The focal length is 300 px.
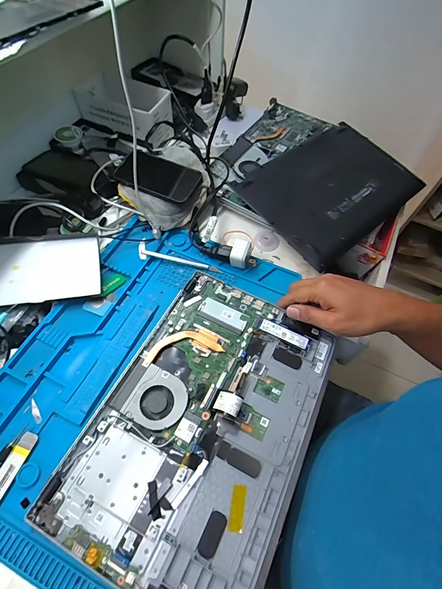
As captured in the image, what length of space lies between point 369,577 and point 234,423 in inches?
7.19

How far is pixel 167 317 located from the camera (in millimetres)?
441

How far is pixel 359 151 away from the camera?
64.4 cm

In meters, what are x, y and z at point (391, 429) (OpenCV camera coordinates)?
(0.170, 0.134, 0.303)

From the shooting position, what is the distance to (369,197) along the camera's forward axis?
585 millimetres

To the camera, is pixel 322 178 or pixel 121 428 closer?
pixel 121 428

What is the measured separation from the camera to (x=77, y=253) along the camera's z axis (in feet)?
1.542

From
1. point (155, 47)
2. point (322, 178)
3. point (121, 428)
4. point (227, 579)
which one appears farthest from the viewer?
point (155, 47)

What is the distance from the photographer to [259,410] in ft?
1.267

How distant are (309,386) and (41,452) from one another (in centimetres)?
33.9

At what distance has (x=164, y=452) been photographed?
0.355 meters

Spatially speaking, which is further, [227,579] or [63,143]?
[63,143]

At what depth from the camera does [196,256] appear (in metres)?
0.520

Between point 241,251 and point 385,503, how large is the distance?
0.352 m

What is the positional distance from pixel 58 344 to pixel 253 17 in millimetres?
959

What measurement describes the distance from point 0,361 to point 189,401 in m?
0.266

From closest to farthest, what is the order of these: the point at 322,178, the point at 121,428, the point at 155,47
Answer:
the point at 121,428 < the point at 322,178 < the point at 155,47

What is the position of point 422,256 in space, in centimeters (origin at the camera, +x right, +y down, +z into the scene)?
(85.4, -16.0, 128.4)

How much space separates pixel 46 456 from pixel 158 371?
15.7 cm

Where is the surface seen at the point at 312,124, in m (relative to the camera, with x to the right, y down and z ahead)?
(0.211, -0.392, 0.700)

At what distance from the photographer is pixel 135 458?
35.1 cm

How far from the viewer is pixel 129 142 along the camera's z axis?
2.125 ft

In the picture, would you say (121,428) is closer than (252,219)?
Yes
